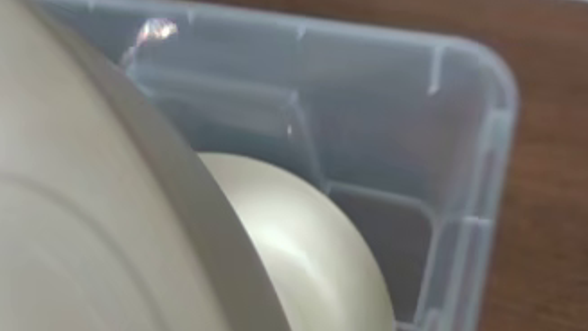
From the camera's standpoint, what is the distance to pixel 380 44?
0.234 metres

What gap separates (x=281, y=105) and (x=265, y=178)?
0.123 feet

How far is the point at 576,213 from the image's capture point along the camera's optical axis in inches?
12.98

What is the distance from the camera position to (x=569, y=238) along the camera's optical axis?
1.063 feet

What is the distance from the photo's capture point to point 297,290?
0.948 feet

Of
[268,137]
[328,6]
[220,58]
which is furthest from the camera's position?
[328,6]

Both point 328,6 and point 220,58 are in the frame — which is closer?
point 220,58

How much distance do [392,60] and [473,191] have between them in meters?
0.065

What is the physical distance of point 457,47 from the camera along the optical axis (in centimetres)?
22.5

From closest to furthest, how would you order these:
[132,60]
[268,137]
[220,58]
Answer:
[220,58] < [132,60] < [268,137]

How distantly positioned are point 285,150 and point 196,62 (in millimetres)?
73

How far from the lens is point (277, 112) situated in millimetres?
300

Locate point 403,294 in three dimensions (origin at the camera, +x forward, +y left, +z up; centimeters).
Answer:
(31.9, -6.1, -7.1)

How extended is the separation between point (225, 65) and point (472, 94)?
0.372ft

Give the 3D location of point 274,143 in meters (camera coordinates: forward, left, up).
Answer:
(0.324, 0.011, 0.012)

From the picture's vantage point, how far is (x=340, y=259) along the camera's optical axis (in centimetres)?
27.8

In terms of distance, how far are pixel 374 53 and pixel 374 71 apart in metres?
0.011

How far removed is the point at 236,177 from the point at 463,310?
0.135 meters

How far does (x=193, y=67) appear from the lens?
28.7cm

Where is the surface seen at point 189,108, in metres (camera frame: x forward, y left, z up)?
(0.321, 0.057, 0.031)

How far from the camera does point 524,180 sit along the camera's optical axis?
13.51 inches

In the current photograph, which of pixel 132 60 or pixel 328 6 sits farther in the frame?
pixel 328 6
